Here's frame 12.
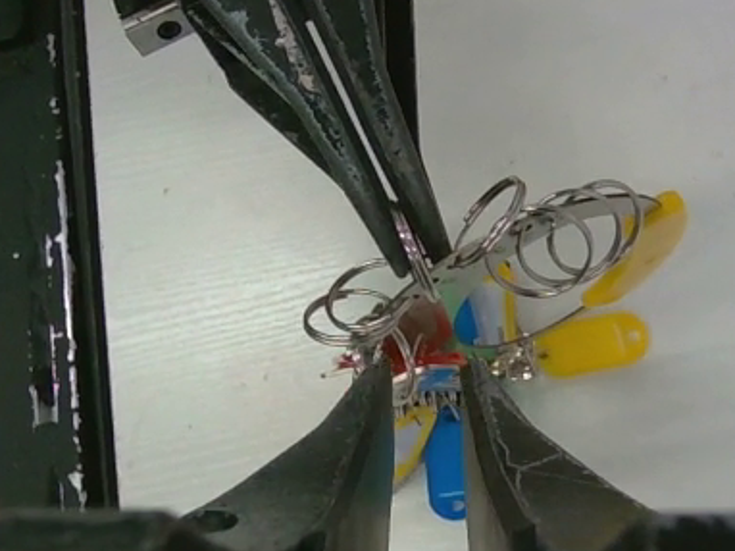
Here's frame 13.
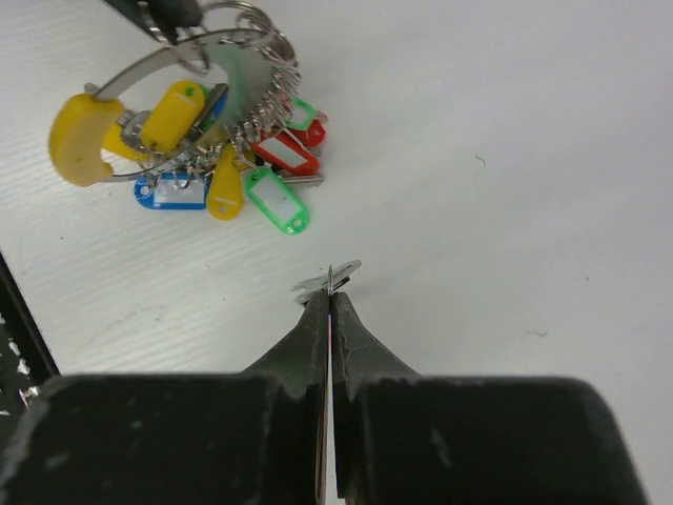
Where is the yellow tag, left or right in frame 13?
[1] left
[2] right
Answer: 1
